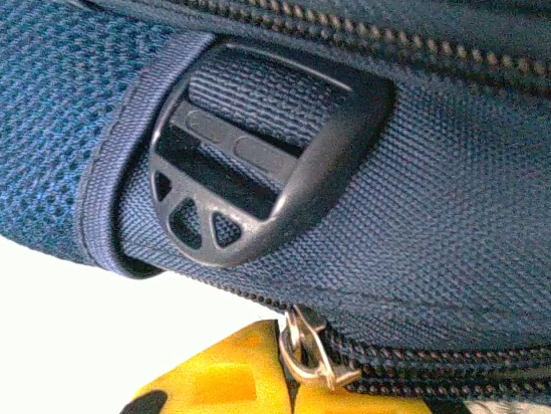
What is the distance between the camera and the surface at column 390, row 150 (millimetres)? 60 mm.
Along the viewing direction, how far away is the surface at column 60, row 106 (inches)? 3.1 in.
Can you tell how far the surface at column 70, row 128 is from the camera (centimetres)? 7.8 cm.
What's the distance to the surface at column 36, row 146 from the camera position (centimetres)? 7.9 cm.
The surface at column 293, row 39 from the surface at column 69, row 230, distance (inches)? 2.2 in.
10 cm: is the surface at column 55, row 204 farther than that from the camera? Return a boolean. False
